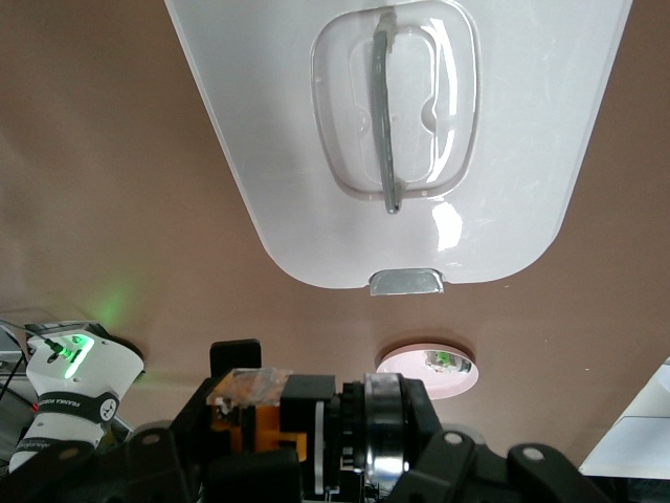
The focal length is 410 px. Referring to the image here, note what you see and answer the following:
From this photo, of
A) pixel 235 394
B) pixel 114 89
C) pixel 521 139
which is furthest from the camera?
pixel 114 89

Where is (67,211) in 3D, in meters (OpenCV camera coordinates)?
(-0.359, -0.059, 0.534)

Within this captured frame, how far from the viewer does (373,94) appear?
0.240 metres

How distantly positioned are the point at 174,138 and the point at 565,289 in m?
0.548

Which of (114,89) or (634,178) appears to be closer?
(114,89)

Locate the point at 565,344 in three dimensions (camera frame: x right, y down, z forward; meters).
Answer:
(0.378, 0.146, 0.669)

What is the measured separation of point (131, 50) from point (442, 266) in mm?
349

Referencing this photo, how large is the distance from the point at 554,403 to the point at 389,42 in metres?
0.850

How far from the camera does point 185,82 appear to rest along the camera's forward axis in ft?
1.303

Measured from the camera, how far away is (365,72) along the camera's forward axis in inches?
9.16

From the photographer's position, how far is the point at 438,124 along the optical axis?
0.250 meters

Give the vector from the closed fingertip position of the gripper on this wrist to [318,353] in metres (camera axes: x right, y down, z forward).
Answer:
(-0.026, 0.117, 0.583)

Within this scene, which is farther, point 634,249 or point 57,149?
point 634,249

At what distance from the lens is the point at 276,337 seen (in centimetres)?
71.8

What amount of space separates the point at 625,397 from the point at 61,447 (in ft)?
3.128

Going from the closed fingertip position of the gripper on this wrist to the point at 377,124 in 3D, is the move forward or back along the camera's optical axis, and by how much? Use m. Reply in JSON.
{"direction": "forward", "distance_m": 0.073}

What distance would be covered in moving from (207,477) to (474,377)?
70.0cm

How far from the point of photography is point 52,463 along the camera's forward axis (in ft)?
0.323

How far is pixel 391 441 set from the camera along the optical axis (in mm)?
122

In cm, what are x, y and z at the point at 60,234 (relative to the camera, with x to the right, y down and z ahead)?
(-39.2, -3.1, 56.7)

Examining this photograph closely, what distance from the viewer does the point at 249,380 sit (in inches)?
5.41

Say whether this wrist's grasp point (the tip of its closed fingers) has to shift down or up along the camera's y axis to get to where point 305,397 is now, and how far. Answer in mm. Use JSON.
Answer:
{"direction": "up", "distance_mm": 19}

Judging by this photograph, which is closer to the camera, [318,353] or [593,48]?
[593,48]

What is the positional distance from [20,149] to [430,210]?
0.479 metres

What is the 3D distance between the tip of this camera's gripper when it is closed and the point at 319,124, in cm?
17.3

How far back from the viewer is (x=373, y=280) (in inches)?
13.90

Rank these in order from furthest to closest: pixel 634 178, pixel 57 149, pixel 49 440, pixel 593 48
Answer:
pixel 49 440
pixel 57 149
pixel 634 178
pixel 593 48
